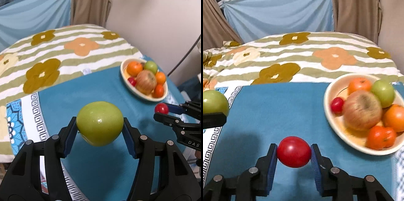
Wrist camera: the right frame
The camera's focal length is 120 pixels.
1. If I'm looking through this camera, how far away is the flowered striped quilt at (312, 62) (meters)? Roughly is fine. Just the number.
0.71
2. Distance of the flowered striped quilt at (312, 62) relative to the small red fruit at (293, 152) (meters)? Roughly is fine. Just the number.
0.67
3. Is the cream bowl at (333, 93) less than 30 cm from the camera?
yes
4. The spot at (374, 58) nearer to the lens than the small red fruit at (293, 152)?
no
